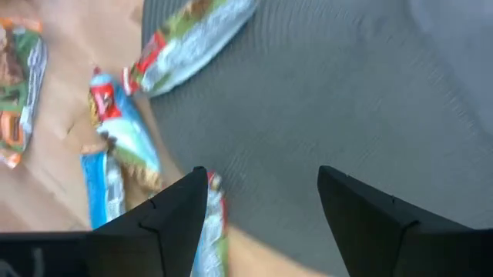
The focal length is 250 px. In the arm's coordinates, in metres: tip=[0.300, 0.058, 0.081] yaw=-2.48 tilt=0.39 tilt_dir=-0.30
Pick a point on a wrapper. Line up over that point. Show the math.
Wrapper: pixel (197, 31)
Spot straight below the gripper: (286, 156)
Error right in the image ≈ -0.064 m
Error up in the image ≈ 0.095 m
Image right, in the arm's axes = (cos(yaw), sin(yaw)) = (cos(-2.48), sin(-2.48)) = (-0.789, -0.614)
Image up, in the arm's axes = (-sin(yaw), cos(yaw)) = (0.614, -0.789)
Move = error right · image right + error up · image up = -0.064 · (-0.789, -0.614) + 0.095 · (0.614, -0.789) = (0.109, -0.036) m
New position = tip + move = (0.300, 0.058) + (0.109, -0.036) = (0.409, 0.022) m
Distance to move = √(0.109² + (-0.036)²) = 0.115 m
Lined up already (within 0.02 m)? 0.115 ≥ 0.02, so no
